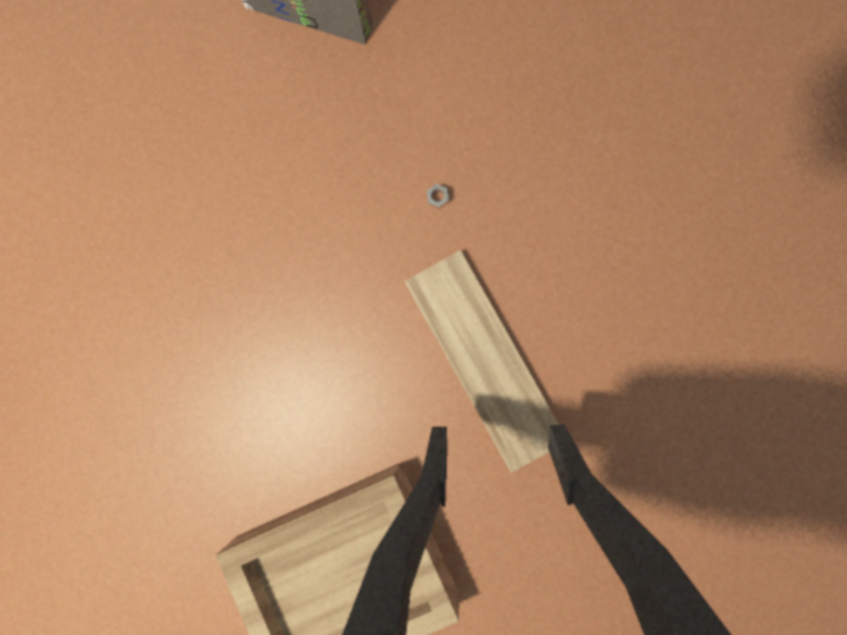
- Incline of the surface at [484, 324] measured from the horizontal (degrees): 0°
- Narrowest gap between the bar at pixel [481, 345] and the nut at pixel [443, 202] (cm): 2.3cm
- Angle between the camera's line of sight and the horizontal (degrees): 82°
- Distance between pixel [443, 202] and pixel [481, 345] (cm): 7.1cm
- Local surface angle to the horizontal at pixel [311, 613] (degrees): 0°
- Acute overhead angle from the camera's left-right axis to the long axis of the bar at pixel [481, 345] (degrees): 61°
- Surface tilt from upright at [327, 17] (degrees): 13°
